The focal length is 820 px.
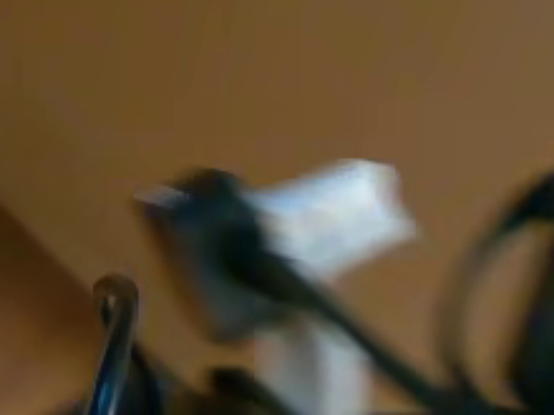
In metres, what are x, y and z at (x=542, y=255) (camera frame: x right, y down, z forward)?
(0.063, 0.012, 0.217)

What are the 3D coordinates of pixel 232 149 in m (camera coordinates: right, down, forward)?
(-0.049, -0.061, 0.876)

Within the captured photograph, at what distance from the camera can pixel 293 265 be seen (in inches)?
8.06

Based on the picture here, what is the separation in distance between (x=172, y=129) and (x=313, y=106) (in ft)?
0.499

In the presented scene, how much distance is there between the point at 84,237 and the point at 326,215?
30.56 inches

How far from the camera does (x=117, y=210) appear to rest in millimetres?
927

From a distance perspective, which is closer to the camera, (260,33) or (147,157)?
(260,33)

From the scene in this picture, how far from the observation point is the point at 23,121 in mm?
920

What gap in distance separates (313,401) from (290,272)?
35mm

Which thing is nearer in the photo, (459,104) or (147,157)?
(459,104)

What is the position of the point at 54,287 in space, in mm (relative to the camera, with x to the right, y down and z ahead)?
(-255, 93, 913)

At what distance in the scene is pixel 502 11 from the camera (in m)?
0.792

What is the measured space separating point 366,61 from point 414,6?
2.55 inches

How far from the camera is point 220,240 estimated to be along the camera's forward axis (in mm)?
201

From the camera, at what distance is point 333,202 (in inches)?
8.22

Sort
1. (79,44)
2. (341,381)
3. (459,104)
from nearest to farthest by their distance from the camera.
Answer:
(341,381), (459,104), (79,44)

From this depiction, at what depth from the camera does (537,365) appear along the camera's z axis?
217mm

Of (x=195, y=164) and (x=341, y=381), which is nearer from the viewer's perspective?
(x=341, y=381)

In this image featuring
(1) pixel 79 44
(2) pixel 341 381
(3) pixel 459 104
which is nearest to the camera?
(2) pixel 341 381

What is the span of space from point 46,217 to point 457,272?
1.498 ft

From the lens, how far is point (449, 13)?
31.57 inches

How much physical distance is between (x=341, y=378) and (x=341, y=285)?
683 millimetres

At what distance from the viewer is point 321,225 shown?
207 mm
